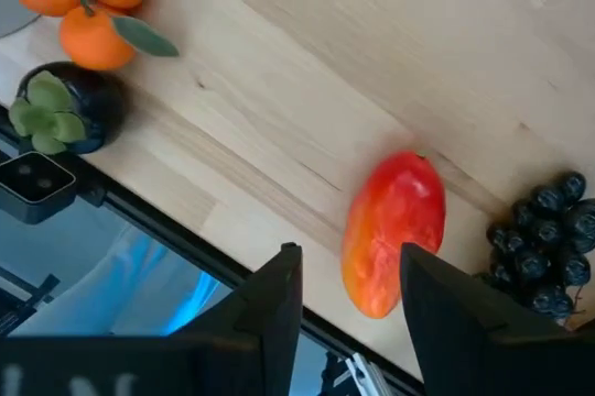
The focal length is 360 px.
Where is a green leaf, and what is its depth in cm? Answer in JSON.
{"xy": [47, 92], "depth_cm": 21.7}
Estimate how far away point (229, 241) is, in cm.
31.1
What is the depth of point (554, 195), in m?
0.22
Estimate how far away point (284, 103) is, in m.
0.24
